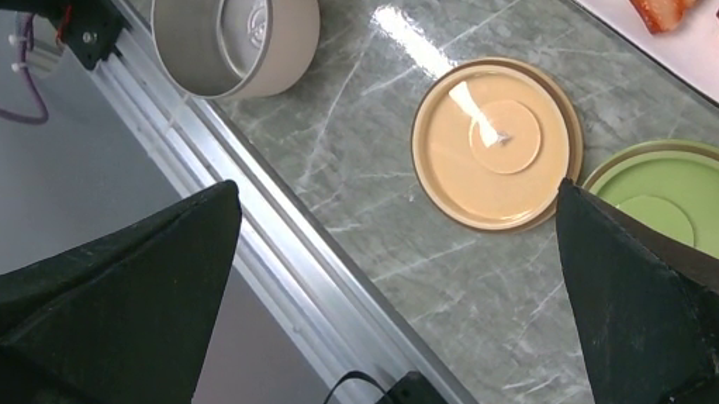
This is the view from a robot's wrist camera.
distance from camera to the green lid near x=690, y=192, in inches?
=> 12.0 inches.
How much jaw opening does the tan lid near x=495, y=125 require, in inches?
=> 4.4 inches.
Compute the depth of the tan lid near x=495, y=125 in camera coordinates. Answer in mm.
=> 354 millimeters.
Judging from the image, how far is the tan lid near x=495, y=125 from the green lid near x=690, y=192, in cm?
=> 11.8 centimeters.
